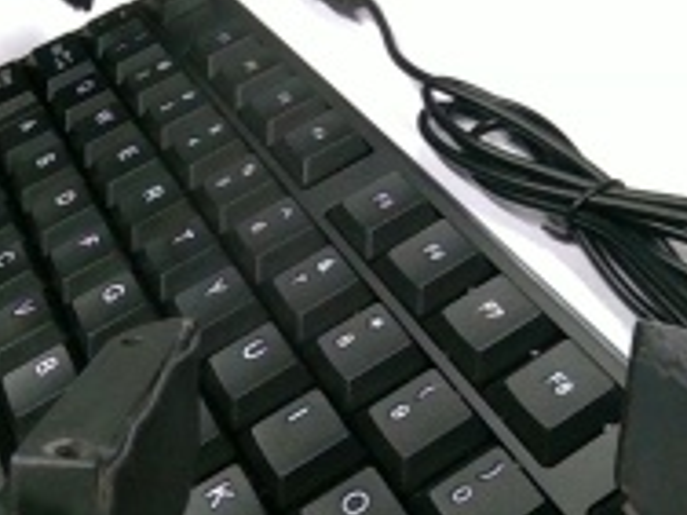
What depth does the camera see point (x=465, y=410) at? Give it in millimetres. That's 134 millimetres.
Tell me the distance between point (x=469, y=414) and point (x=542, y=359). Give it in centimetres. approx 1.6 centimetres
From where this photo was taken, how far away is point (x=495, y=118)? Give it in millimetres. It's roughly 206 millimetres from the lens.
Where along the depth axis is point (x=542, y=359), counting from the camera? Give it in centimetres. Roughly 13.7 centimetres.
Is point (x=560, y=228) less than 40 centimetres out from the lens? yes
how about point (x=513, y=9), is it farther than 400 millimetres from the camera no
